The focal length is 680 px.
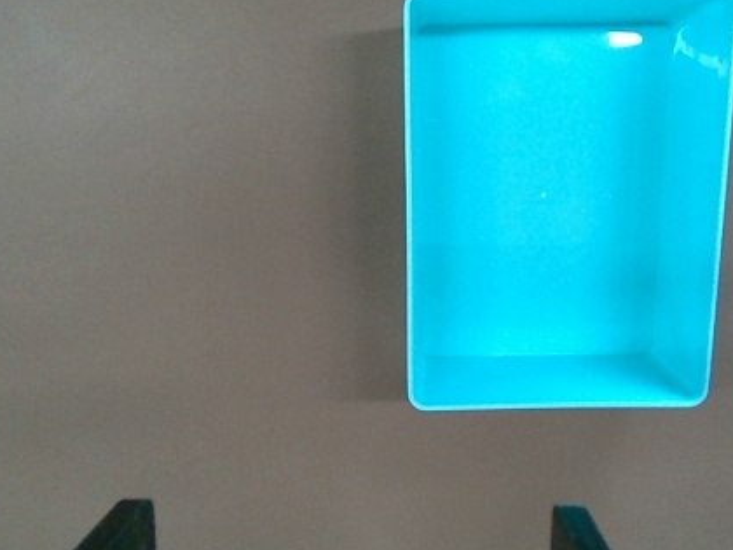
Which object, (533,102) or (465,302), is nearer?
(533,102)

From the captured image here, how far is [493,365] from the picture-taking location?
61.2 cm

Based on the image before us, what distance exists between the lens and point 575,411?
639 millimetres

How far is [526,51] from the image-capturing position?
574mm

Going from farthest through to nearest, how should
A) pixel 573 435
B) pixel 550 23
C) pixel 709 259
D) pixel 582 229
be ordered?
pixel 573 435 → pixel 582 229 → pixel 550 23 → pixel 709 259

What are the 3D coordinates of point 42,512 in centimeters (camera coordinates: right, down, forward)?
(-32.4, 23.8, 69.2)

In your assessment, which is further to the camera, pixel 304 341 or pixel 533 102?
pixel 304 341

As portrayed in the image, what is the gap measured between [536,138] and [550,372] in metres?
0.207

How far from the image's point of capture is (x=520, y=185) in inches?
23.52

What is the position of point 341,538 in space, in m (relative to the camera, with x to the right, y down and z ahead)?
(-0.025, 0.265, 0.681)

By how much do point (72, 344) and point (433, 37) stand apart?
43.7cm

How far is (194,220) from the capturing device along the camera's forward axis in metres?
0.622

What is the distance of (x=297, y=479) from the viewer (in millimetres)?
669

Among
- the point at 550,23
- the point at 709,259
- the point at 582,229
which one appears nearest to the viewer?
the point at 709,259

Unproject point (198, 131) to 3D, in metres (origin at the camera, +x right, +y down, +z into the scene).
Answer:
(-0.148, -0.127, 0.605)

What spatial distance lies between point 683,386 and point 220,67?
0.478 m

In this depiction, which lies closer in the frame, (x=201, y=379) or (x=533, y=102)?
(x=533, y=102)

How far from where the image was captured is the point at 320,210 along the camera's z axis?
2.011 ft

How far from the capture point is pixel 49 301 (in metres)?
0.645

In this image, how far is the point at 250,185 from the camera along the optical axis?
61.2 cm

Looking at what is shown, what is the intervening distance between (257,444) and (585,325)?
33.4cm

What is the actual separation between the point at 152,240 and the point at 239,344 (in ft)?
0.410

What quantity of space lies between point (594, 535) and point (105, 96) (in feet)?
1.919
